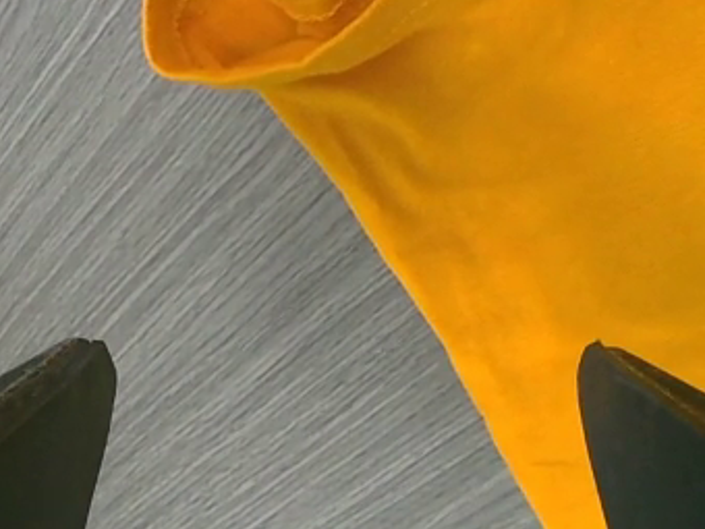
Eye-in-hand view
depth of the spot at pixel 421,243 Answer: 19.2 cm
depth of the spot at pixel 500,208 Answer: 18.4 cm
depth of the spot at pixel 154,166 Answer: 25.1 cm
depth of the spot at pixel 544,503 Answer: 19.5 cm
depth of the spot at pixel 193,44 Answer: 15.9 cm
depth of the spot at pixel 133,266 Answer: 26.5 cm
